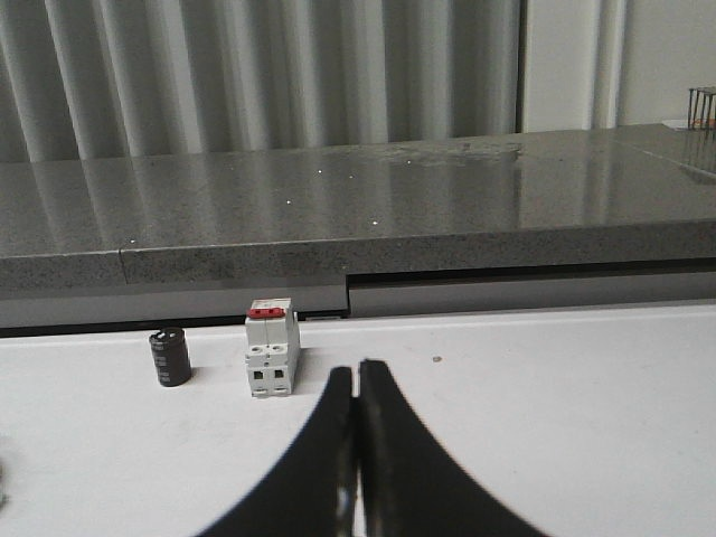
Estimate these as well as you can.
Q1. which of the surface at column 186, row 107 and the surface at column 659, row 458 does the camera see from farther away
Answer in a sentence.
A1. It would be the surface at column 186, row 107.

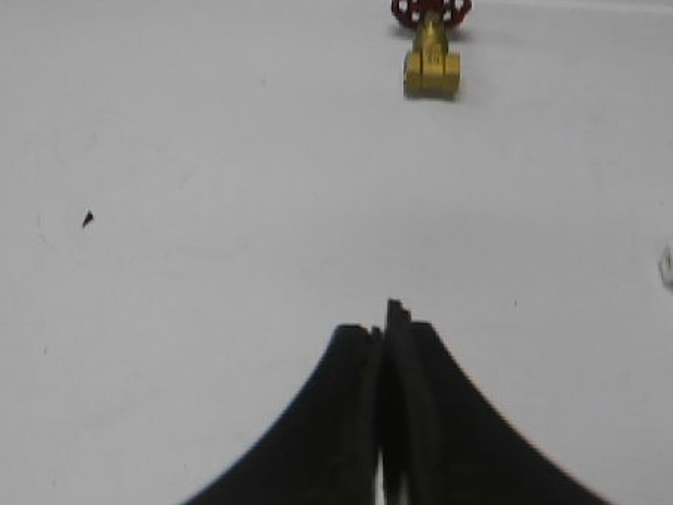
Q2. which of the surface at column 166, row 84 and the surface at column 103, row 431 does the camera see from farther away
Answer in a sentence.
A2. It would be the surface at column 166, row 84.

